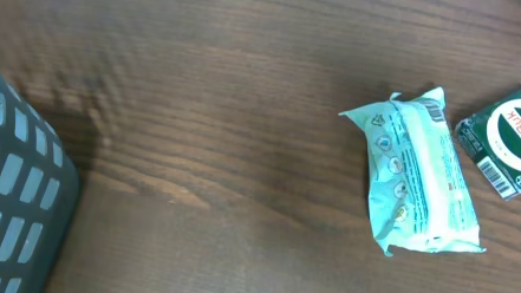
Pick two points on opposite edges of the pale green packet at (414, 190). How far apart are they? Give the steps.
True size ≈ 11.1 cm
Endpoints: (390, 97), (431, 252)
Size in pixels = √((431 − 390)² + (252 − 97)²) = 160 px
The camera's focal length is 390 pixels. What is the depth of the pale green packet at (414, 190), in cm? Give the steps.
Distance = focal length × true size / size in pixels = 390 × 11.1 / 160 = 27.1 cm
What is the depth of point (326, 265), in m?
0.279
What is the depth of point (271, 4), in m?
0.349
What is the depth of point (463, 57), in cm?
31.6
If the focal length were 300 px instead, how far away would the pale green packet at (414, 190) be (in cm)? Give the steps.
Distance = focal length × true size / size in pixels = 300 × 11.1 / 160 = 20.8 cm
